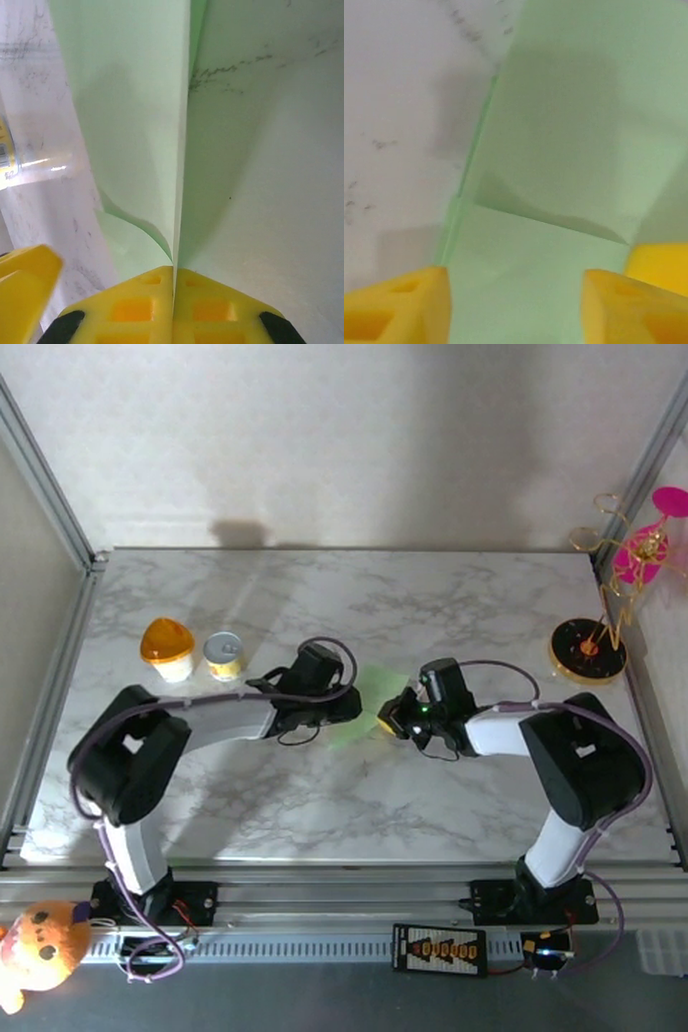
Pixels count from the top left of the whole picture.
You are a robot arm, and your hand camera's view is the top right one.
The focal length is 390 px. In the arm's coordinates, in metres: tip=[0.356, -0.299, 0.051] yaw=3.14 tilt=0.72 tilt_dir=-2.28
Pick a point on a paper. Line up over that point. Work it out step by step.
Paper: at (593, 130)
Spot straight below the gripper: (459, 257)
Gap right in the picture ≈ 0.054 m
Gap up in the picture ≈ 0.045 m
Picture right, in the arm's axes = (cos(yaw), sin(yaw)) = (cos(3.14), sin(3.14)) = (-1.000, 0.002)
Picture up, in the arm's axes = (-sin(yaw), cos(yaw)) = (-0.002, -1.000)
Move = gap right * picture right + gap up * picture up = 0.054 * (-1.000, 0.002) + 0.045 * (-0.002, -1.000) = (-0.054, -0.045) m
Goal = tip + move = (0.356, -0.299) + (-0.054, -0.045) = (0.302, -0.344) m
Distance to move = sqrt((-0.054)^2 + (-0.045)^2) = 0.070 m
Already lined up (within 0.02 m)? 0.070 >= 0.02, so no
